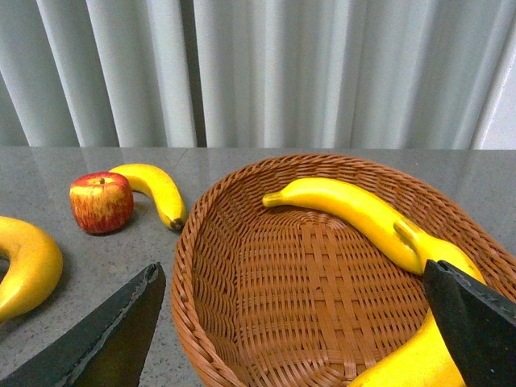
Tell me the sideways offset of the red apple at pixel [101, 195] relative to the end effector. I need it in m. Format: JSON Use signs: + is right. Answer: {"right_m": -0.184}
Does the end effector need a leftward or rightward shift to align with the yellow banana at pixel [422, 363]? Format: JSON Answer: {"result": "right"}
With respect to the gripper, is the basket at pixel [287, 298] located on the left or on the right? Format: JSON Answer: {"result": "right"}
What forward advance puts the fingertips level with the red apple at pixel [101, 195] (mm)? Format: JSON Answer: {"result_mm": 232}
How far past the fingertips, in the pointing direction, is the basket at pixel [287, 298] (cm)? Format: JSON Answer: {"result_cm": 12.1}
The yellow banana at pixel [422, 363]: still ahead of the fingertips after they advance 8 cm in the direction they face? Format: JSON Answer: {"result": false}
